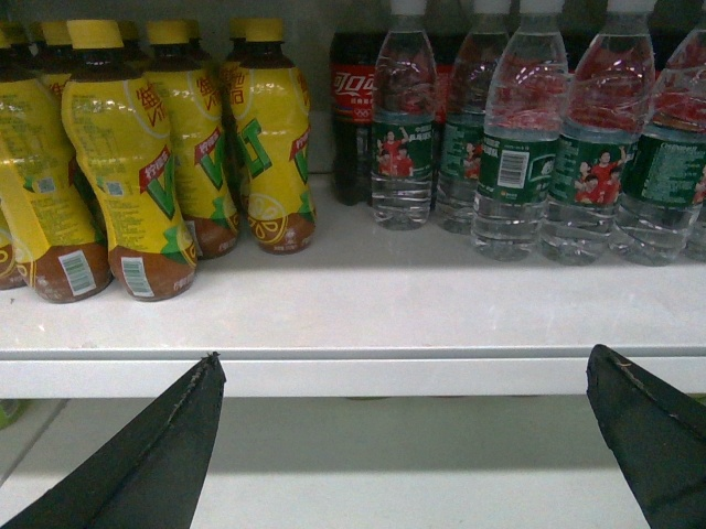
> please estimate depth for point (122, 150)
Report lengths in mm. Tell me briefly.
Looking through the camera, point (122, 150) is about 297 millimeters away.
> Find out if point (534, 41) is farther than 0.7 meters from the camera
No
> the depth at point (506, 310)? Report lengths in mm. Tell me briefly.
The range from the camera to point (506, 310) is 356 millimeters.
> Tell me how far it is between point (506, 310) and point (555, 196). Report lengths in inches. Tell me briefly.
In the real scene, point (506, 310) and point (555, 196) are separated by 4.7 inches, point to point.
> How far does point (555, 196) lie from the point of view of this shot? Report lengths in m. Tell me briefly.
From the viewpoint of this photo, point (555, 196) is 0.394 meters away.
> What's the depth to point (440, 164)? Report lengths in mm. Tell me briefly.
In camera coordinates, point (440, 164) has a depth of 465 millimeters.
